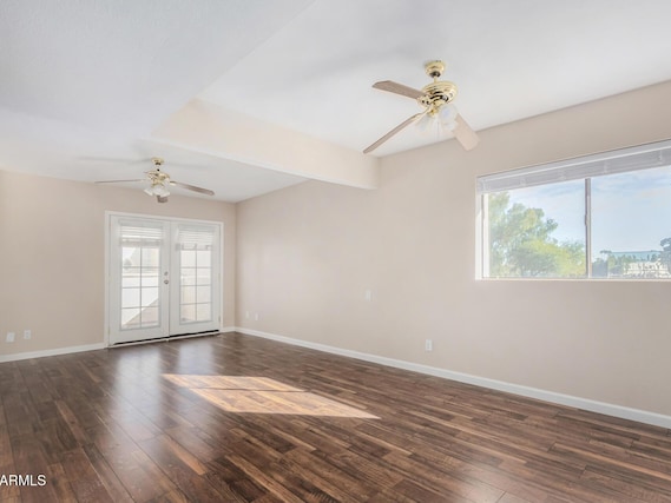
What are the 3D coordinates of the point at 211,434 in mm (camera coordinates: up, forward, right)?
(-1357, 2682, -918)

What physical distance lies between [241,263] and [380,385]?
4.38 meters

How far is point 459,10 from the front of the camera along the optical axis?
6.62 feet

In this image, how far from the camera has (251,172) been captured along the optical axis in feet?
16.7

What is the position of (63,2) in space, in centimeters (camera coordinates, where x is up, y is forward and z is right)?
(114, 166, -124)

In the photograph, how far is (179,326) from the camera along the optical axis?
261 inches

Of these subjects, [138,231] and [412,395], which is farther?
[138,231]

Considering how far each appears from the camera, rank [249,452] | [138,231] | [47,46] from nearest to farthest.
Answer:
1. [47,46]
2. [249,452]
3. [138,231]

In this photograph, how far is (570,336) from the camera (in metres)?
3.21

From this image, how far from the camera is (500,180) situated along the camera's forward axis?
3.70 metres

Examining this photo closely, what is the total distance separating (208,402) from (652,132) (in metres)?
4.43

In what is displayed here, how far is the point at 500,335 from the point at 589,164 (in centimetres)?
179

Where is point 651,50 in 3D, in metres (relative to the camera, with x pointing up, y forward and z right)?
(1.36, 2.40, 2.13)

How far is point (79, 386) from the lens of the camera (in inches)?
149

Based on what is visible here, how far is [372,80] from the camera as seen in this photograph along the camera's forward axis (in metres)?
2.79

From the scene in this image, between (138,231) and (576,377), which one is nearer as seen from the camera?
(576,377)

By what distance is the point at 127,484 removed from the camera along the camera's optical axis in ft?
6.76

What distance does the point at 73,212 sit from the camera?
5.51 meters

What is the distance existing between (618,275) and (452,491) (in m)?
2.39

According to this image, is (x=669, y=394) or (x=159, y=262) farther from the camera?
(x=159, y=262)

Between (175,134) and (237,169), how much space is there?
1750mm

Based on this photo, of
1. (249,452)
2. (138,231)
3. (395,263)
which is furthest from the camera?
(138,231)

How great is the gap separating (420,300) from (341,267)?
137cm
